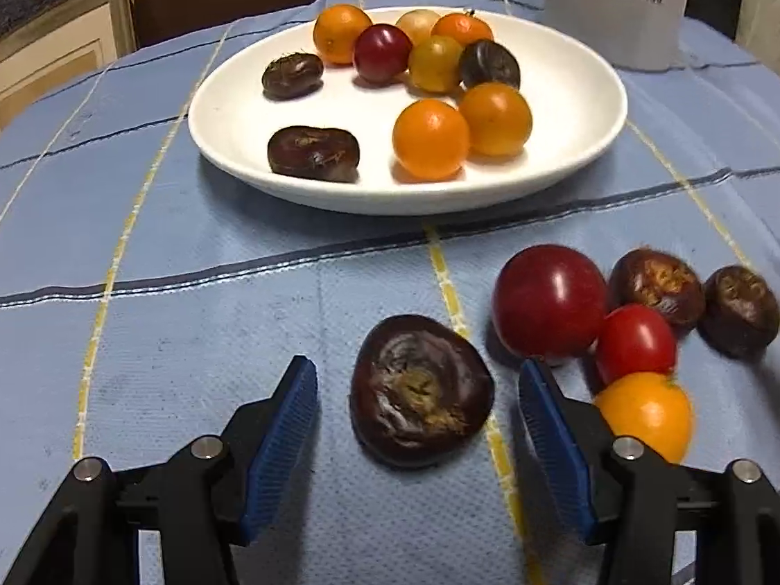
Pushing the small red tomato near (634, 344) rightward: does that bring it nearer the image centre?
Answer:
no
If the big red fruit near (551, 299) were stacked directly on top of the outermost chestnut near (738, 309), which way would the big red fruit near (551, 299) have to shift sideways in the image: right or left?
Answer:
right
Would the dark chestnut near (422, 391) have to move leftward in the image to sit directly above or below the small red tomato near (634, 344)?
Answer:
no
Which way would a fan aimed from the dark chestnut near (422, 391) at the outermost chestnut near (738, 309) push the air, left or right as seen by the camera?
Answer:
right
